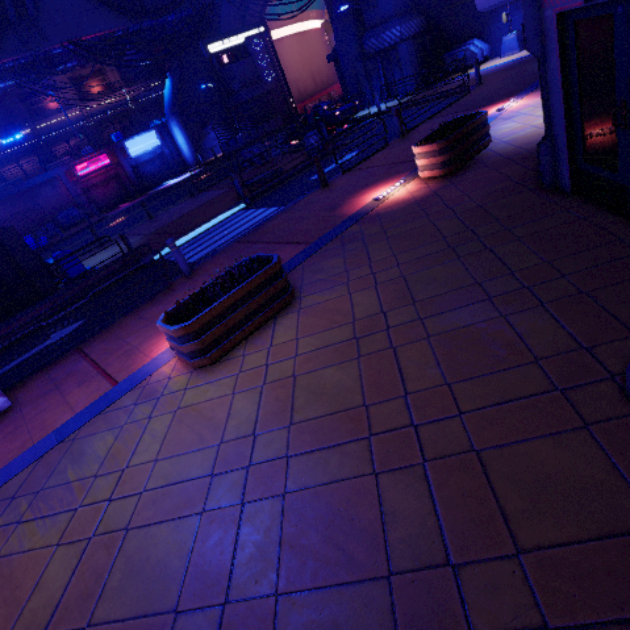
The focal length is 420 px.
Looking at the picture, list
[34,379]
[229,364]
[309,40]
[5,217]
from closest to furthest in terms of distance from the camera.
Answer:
1. [229,364]
2. [34,379]
3. [5,217]
4. [309,40]

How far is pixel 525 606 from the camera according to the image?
2663 mm

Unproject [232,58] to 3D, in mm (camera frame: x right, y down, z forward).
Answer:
(-5234, -16078, 25882)

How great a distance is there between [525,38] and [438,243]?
3.31 meters

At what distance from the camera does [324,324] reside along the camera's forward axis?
637 centimetres

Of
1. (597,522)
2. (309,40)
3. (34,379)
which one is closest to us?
(597,522)

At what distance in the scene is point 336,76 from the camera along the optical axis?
175 feet

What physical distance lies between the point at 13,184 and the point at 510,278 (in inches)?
1575

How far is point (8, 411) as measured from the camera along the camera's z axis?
7892mm

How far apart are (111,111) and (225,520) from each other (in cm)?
4857

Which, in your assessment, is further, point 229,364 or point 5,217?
point 5,217

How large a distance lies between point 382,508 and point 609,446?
180 cm

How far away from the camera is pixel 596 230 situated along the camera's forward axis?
5.86 metres

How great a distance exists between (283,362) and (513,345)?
289 centimetres

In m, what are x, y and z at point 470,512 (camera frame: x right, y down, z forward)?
(1.17, 1.49, 3.26)

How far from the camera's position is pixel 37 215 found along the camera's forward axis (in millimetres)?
34238

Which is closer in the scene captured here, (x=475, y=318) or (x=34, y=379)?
(x=475, y=318)

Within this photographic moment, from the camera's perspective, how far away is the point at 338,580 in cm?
317

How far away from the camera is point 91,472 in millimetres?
5329

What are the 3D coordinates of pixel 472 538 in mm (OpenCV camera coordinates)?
(1125, 1601, 3098)

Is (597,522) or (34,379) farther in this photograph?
(34,379)

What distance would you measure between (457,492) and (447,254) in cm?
426

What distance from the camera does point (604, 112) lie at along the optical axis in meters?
5.64
